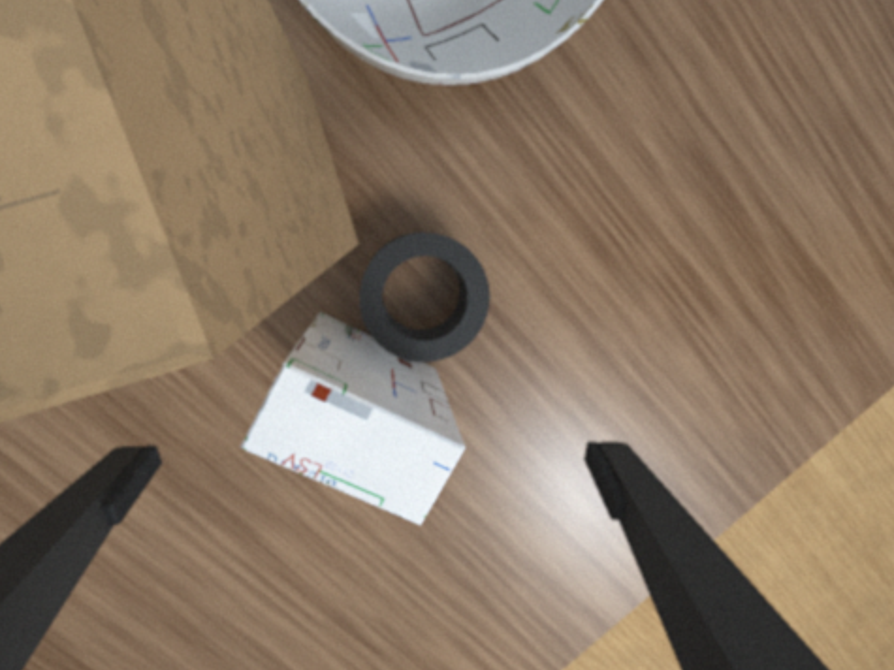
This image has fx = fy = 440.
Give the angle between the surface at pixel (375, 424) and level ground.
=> 0 deg
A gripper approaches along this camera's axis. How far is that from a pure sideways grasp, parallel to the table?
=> 74 deg
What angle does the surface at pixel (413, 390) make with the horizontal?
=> 90 deg
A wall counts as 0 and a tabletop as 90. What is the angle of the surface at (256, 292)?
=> 0 deg
